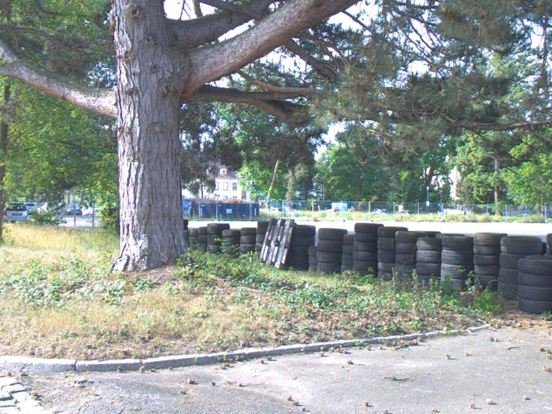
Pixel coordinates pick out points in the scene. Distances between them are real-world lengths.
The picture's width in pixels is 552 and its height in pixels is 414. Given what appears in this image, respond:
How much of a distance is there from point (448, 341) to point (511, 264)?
4481 mm

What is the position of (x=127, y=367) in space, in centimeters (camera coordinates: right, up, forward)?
(-136, -140, 687)

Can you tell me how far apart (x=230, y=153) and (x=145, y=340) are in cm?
1101

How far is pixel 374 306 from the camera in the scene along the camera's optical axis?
959 cm

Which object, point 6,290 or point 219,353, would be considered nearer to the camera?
point 219,353

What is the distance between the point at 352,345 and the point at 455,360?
1148mm

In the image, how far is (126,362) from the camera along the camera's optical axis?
22.8 feet

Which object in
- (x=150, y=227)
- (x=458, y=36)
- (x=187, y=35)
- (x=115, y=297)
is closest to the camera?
(x=458, y=36)

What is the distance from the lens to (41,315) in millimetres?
8321

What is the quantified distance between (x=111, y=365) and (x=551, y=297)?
22.0ft

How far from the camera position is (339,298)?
34.1 feet

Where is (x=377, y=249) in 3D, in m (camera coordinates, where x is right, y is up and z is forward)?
(2.10, -0.84, 15.64)

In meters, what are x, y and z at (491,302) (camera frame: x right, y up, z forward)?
(3.12, -1.31, 10.94)

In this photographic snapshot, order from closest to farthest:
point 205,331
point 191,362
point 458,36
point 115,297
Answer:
point 458,36 → point 191,362 → point 205,331 → point 115,297

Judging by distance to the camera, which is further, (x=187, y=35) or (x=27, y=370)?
(x=187, y=35)

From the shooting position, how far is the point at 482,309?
35.0 ft

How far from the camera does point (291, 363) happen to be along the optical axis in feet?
24.2

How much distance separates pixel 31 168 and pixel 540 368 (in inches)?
791

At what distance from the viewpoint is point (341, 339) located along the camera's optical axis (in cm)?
822

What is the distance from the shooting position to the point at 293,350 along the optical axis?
7770mm

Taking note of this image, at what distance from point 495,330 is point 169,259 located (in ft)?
14.8

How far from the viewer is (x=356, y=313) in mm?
9097
